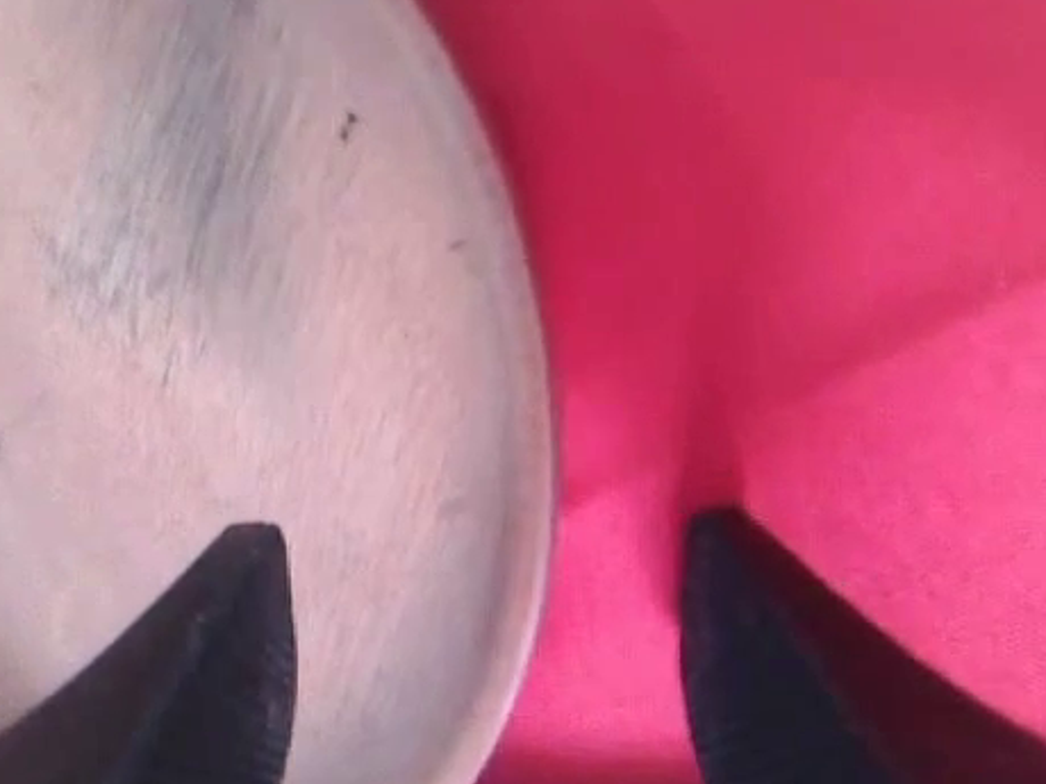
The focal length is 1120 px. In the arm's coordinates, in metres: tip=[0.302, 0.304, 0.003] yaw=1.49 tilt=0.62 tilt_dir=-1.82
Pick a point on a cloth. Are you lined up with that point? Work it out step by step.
Cloth: pixel (933, 355)
Where the gripper would land if lowered straight down: (501, 590)
Offset right in the picture: about 0.038 m
Offset up in the picture: about 0.031 m
Picture right, in the arm's axes = (cos(yaw), sin(yaw)) = (cos(1.49), sin(1.49)) = (0.081, 0.997)
Picture up, in the arm's axes = (-sin(yaw), cos(yaw)) = (-0.997, 0.081)
Move = offset right * picture right + offset up * picture up = 0.038 * (0.081, 0.997) + 0.031 * (-0.997, 0.081) = (-0.028, 0.040) m
New position = tip + move = (0.302, 0.304) + (-0.028, 0.040) = (0.274, 0.344) m
Length of the move = sqrt((-0.028)^2 + 0.040^2) = 0.049 m
Lined up (within 0.02 m)? 0.049 >= 0.02, so no
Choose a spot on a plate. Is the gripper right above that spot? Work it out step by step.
Plate: pixel (135, 285)
Where the gripper would land if lowered straight down: (501, 590)
Offset right in the picture: about -0.068 m
Offset up in the picture: about 0.022 m
Picture right, in the arm's axes = (cos(yaw), sin(yaw)) = (cos(1.49), sin(1.49)) = (0.081, 0.997)
Picture up, in the arm's axes = (-sin(yaw), cos(yaw)) = (-0.997, 0.081)
Move = offset right * picture right + offset up * picture up = -0.068 * (0.081, 0.997) + 0.022 * (-0.997, 0.081) = (-0.027, -0.066) m
New position = tip + move = (0.302, 0.304) + (-0.027, -0.066) = (0.275, 0.238) m
Length of the move = sqrt((-0.027)^2 + (-0.066)^2) = 0.071 m
Lined up (within 0.02 m)? 0.071 >= 0.02, so no
